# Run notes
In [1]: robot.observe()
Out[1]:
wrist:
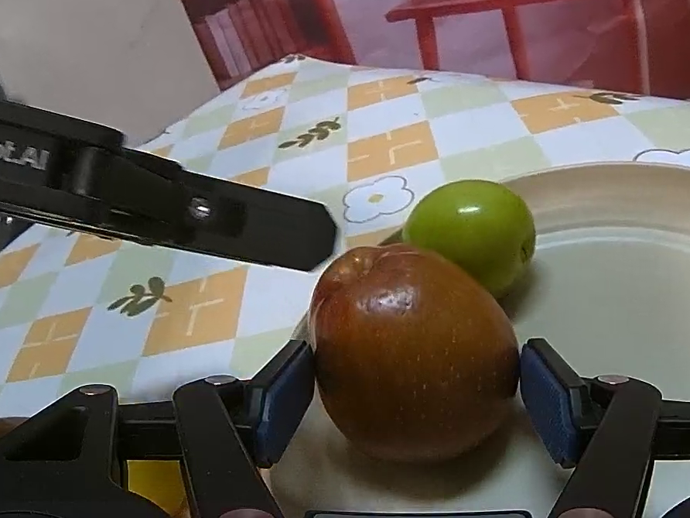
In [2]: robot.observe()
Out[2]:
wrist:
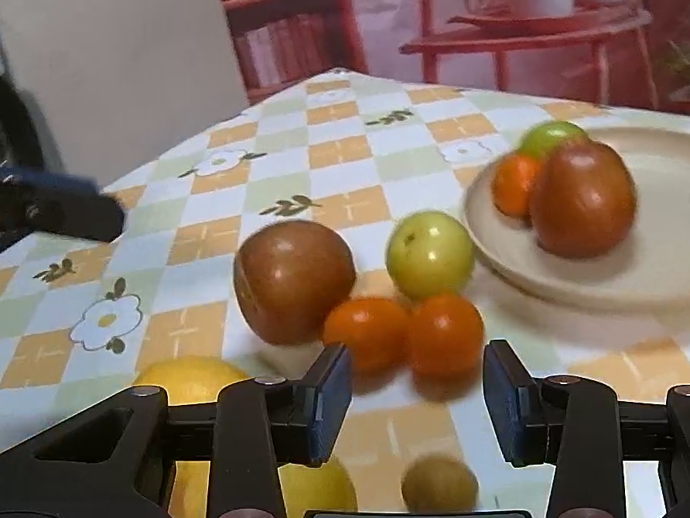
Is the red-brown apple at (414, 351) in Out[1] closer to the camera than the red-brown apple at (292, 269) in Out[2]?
Yes

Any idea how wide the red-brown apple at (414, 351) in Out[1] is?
About 4.8 cm

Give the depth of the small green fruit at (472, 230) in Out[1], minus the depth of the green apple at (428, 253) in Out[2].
-9.0 cm

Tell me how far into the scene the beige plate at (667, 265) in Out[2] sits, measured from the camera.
About 29.4 cm

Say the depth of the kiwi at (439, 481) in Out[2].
About 18.5 cm

